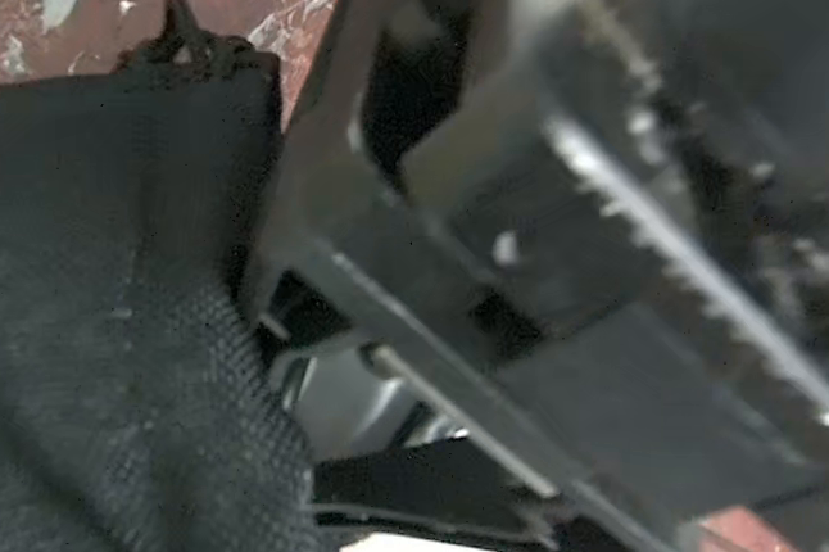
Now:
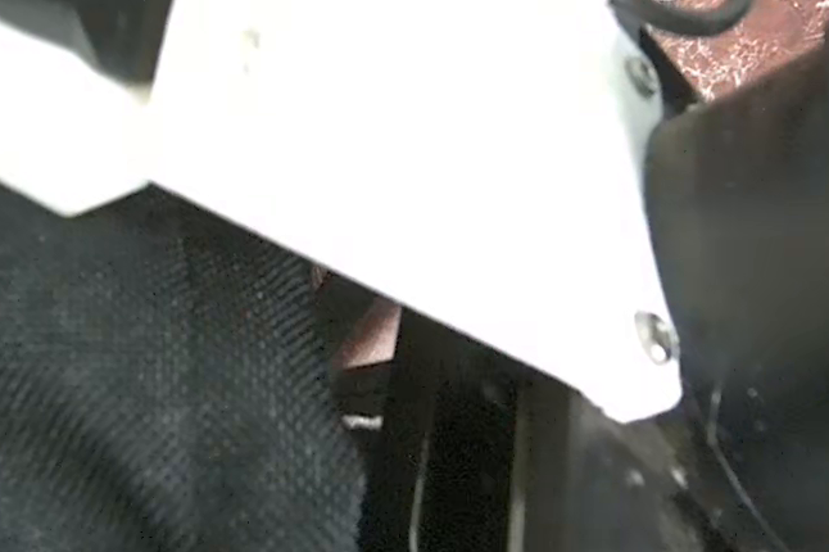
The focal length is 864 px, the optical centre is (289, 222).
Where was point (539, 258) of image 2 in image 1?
moved
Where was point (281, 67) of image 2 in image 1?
moved
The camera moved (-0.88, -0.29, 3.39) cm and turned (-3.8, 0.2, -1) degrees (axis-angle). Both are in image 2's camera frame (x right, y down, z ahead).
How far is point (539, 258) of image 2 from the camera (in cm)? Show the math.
In image 1: it moved, so can't triangulate
Depth ≈ 9.1 cm
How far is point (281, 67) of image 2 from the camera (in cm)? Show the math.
In image 1: it moved, so can't triangulate
Depth ≈ 8.4 cm
